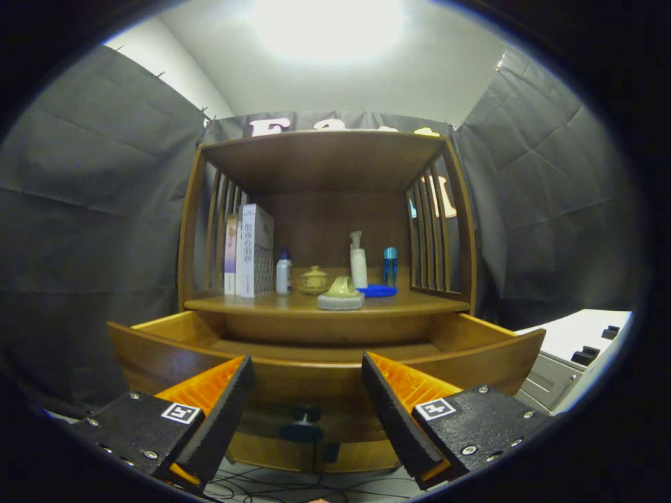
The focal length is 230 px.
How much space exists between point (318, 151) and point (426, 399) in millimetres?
530

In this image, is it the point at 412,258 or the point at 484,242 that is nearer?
the point at 412,258

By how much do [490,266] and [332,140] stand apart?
1.08m

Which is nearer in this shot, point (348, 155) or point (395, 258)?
point (348, 155)

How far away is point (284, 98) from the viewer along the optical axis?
83.98 inches

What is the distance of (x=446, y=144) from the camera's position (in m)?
0.40

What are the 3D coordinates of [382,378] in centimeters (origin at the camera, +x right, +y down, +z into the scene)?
(2.9, 8.0, 10.6)

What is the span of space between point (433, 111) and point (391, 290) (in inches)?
99.65

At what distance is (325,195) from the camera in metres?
0.74

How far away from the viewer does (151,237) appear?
2.544 feet

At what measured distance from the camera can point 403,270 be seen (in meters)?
0.71

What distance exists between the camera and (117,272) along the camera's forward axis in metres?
0.59

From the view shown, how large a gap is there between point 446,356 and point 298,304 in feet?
1.05

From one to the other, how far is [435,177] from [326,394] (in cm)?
53.9

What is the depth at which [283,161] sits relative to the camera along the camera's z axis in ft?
1.68

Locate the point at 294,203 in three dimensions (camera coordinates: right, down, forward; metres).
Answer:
(-0.132, -0.183, 0.736)

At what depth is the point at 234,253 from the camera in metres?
0.53

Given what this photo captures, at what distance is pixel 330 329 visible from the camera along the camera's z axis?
470 mm

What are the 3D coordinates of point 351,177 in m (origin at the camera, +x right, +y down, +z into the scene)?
(0.050, -0.244, 0.631)

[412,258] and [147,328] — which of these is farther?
[412,258]

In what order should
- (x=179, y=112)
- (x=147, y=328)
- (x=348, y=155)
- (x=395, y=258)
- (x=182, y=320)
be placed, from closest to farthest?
(x=147, y=328) < (x=182, y=320) < (x=348, y=155) < (x=395, y=258) < (x=179, y=112)

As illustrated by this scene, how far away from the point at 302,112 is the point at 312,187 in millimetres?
1285

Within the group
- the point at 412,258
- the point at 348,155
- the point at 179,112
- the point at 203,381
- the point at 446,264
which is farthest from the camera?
the point at 179,112
